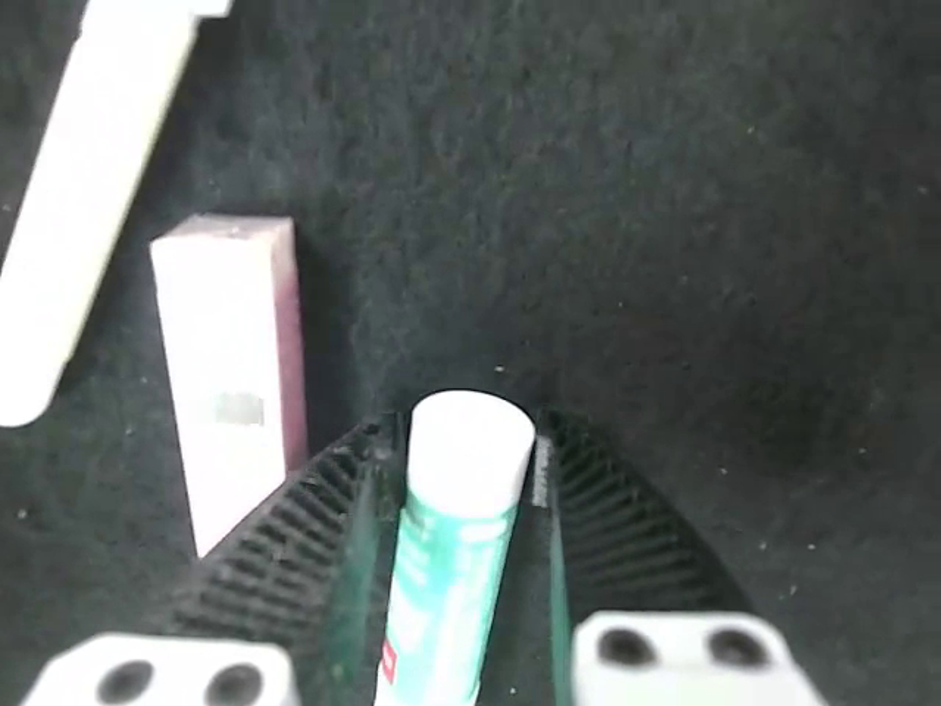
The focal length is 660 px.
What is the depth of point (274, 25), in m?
0.09
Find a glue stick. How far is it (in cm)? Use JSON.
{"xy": [472, 437], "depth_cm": 11.3}
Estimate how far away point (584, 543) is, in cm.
9.5
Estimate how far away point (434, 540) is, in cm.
12.0
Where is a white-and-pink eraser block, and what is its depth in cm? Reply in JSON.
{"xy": [224, 268], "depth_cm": 9.5}
